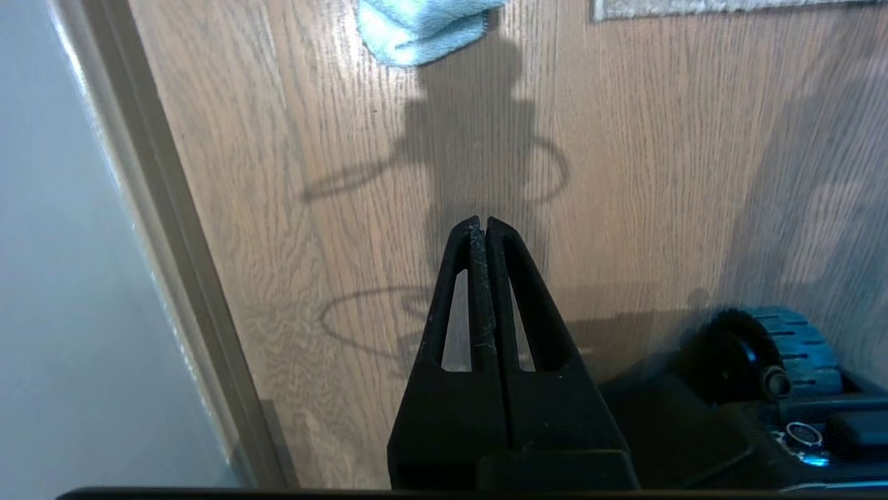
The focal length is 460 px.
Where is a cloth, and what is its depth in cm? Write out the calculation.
Position in the image: (414, 30)
Edge pixels: (360, 33), (483, 33)
Size in the image = 483 − 360 = 123 px
Physical size ≈ 10.6 cm
Depth = focal length × physical size ÷ size in the image = 460 × 10.6 ÷ 123 = 39.6 cm
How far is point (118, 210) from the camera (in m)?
0.382
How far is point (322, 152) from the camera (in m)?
0.448
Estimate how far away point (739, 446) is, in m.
0.342
